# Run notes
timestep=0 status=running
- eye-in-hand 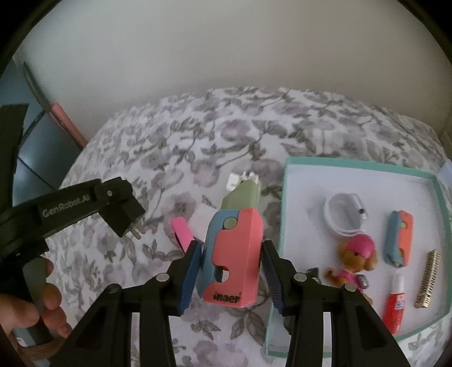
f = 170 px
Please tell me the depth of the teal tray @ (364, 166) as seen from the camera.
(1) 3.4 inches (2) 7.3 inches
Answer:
2
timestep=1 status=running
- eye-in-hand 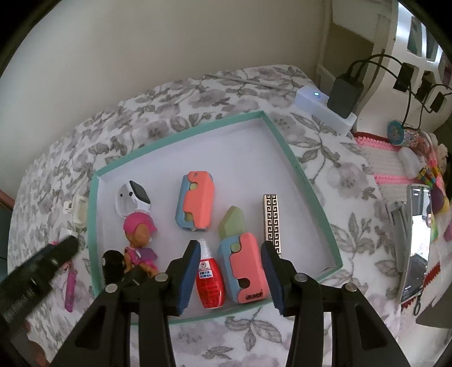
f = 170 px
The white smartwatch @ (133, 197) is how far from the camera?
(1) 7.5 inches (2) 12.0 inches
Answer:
1
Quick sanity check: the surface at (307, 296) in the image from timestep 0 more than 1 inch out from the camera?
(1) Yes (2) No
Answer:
1
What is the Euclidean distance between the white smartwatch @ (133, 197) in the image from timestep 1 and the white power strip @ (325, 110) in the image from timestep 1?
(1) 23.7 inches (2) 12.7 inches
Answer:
2
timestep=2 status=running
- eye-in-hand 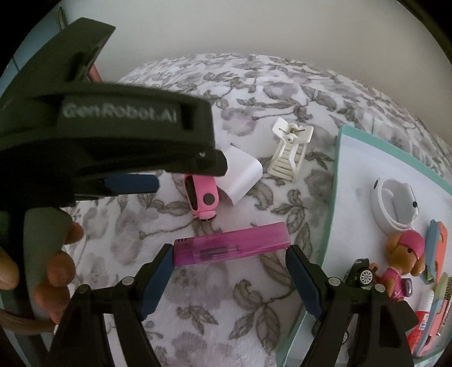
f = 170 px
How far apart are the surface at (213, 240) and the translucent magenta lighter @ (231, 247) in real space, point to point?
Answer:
0.5 inches
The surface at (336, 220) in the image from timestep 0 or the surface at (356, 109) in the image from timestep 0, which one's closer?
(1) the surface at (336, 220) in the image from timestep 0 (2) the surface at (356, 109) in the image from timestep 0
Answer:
1
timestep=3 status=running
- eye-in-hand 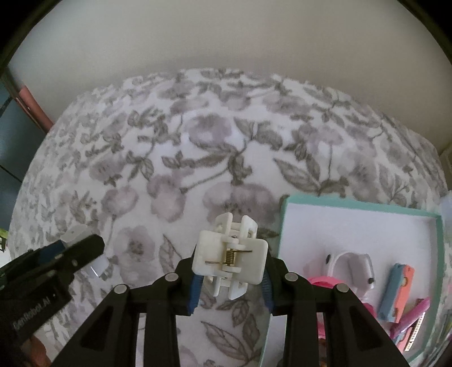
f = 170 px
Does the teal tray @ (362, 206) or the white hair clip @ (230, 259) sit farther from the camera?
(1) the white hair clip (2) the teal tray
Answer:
2
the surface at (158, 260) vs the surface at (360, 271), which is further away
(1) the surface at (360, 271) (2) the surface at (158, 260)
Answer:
2
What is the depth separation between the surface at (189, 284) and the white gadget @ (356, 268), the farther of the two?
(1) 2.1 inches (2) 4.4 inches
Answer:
1
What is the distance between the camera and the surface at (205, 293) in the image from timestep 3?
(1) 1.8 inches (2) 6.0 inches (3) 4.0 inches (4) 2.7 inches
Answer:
2
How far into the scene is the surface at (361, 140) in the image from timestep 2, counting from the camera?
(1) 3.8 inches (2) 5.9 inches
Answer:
2
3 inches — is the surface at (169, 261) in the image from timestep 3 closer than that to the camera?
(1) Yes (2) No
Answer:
2
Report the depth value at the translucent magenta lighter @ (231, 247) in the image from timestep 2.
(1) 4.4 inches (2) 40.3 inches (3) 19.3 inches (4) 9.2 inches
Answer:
1
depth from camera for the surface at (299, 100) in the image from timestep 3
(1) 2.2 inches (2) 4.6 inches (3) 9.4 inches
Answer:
3
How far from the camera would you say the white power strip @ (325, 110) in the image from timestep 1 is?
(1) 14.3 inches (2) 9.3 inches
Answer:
2
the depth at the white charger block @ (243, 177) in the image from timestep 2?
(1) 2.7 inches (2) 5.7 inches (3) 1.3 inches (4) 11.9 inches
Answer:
2
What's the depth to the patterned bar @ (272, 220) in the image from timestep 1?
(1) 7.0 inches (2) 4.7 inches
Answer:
1
